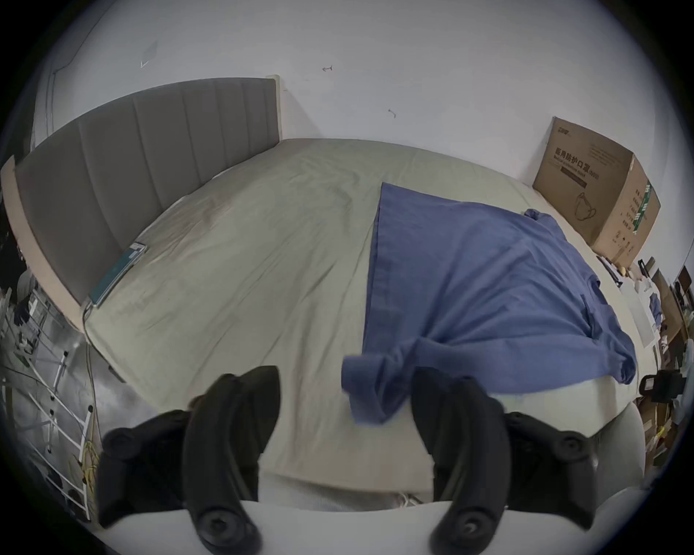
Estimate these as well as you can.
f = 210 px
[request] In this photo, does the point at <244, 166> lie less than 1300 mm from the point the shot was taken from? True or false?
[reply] True
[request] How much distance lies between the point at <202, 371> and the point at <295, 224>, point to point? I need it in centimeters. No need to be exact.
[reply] 26 cm
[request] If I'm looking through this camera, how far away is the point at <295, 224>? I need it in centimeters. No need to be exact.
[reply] 33 cm
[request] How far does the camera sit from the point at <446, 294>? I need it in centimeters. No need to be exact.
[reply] 24 cm
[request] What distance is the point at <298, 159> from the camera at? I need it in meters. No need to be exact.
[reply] 0.61 m
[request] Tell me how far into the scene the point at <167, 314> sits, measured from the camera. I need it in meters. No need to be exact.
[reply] 0.20 m
